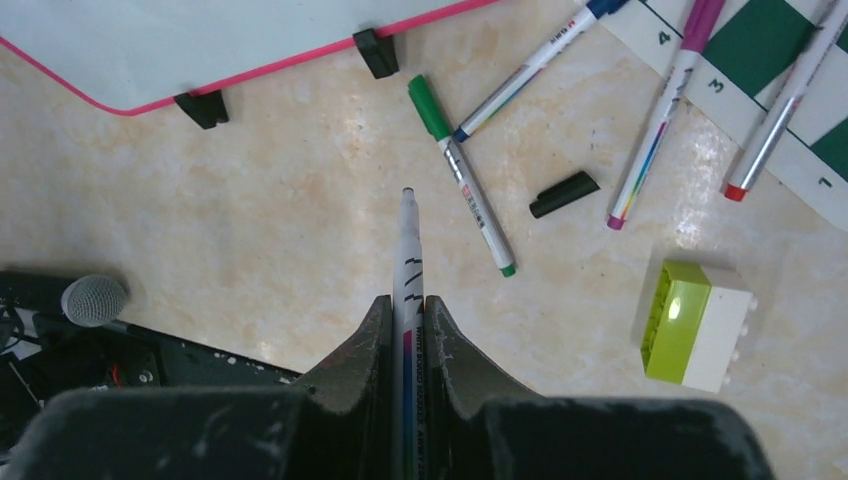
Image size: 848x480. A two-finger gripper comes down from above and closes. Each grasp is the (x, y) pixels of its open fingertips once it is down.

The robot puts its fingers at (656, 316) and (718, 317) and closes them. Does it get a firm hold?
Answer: No

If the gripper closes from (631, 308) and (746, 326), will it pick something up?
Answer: Yes

